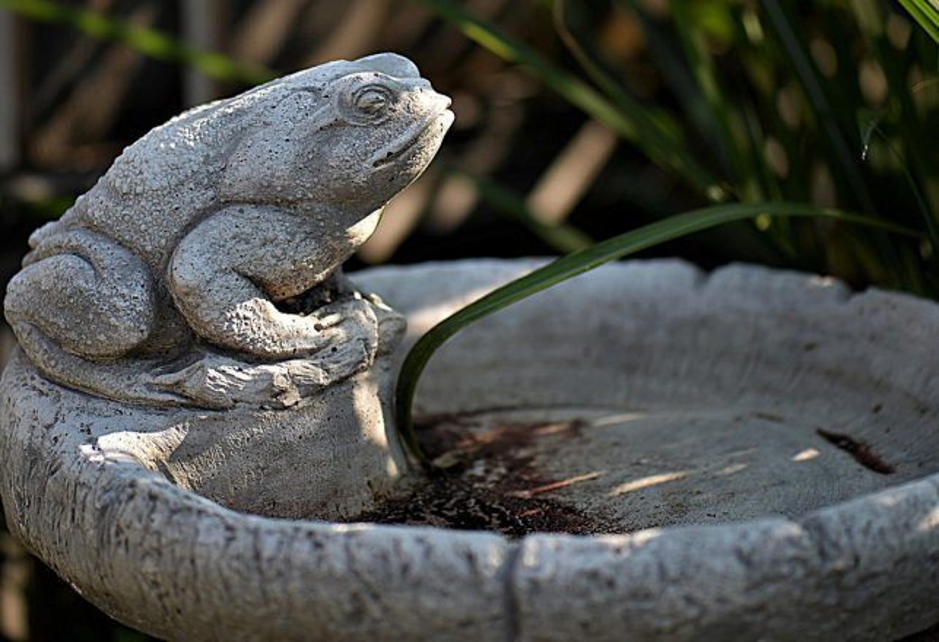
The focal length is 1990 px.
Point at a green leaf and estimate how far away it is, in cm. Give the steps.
Location: (574, 269)
Endpoints: (399, 374), (898, 225)
Size in pixels = √((898 − 399)² + (374 − 225)²) = 521 px
True size ≈ 19.0 cm
Depth = focal length × true size / size in pixels = 1990 × 19.0 / 521 = 72.6 cm
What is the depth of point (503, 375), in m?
0.869
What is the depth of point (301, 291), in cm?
71.6
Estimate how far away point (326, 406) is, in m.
0.714
